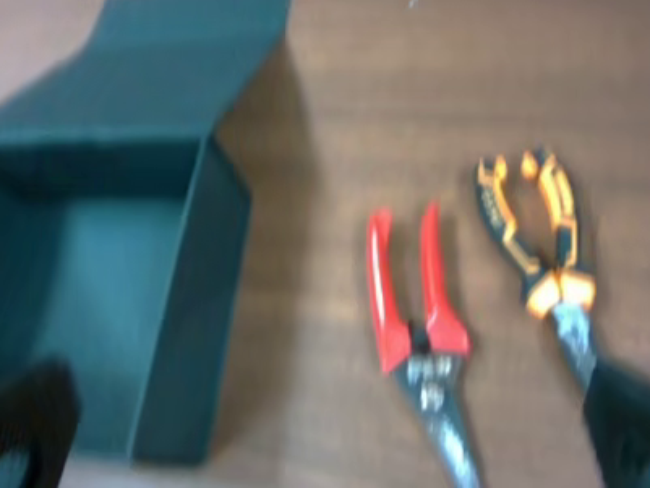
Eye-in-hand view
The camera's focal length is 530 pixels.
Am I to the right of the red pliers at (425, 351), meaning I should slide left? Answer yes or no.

no

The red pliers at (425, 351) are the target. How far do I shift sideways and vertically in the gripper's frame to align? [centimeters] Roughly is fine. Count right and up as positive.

[5, -13]

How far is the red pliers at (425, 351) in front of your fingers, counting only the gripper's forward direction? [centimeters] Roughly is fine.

16

